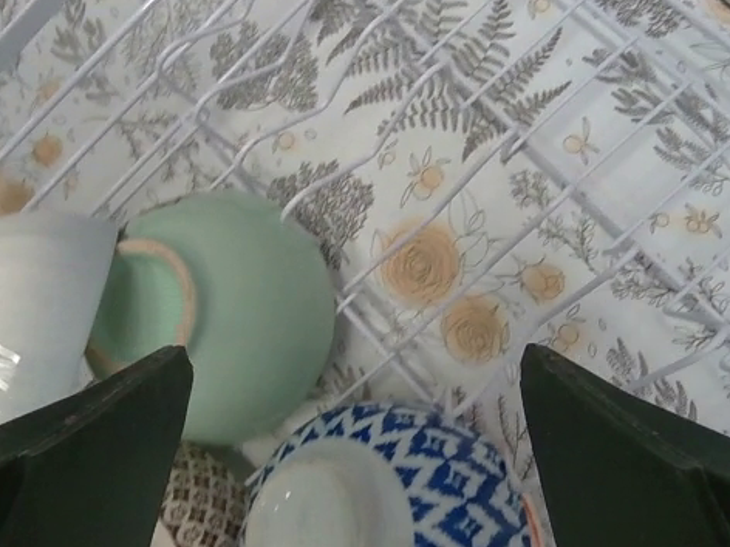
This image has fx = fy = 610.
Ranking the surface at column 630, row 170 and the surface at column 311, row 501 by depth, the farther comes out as the surface at column 630, row 170.
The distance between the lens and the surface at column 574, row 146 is 28.1 cm.
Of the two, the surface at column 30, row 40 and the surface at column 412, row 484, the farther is the surface at column 30, row 40.
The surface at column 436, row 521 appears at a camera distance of 19.2 cm.
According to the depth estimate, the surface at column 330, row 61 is 32.2 cm from the camera.
